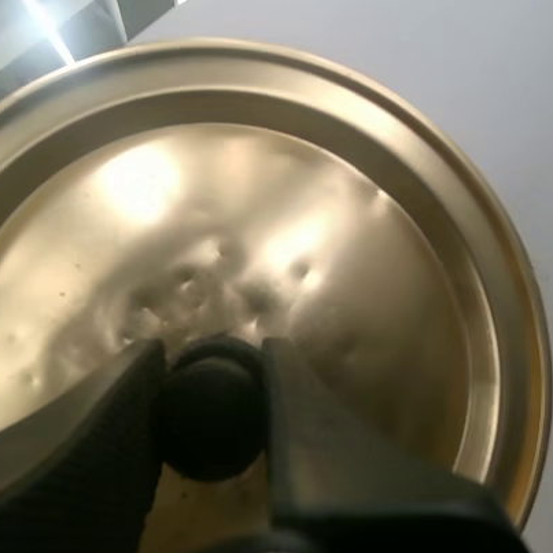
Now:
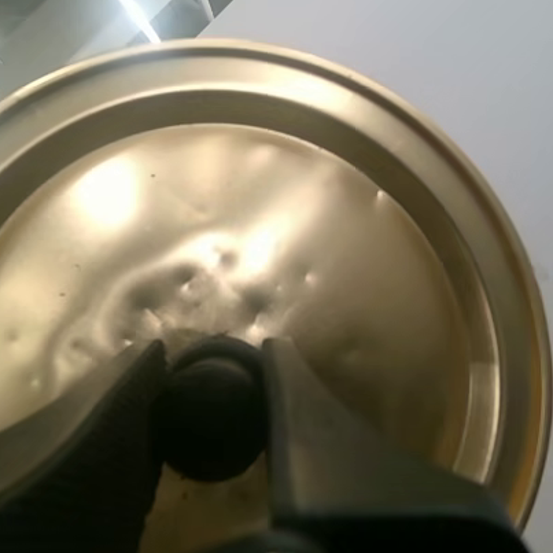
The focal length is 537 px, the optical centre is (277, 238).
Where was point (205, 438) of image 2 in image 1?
moved
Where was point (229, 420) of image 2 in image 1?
moved
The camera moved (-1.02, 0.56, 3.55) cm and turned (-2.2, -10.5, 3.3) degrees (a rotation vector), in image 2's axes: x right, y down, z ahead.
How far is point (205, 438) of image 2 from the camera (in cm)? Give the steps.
Same point in image 1: it moved, so can't triangulate
Depth ~ 11.1 cm
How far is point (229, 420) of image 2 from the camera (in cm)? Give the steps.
Same point in image 1: it moved, so can't triangulate
Depth ~ 11.1 cm
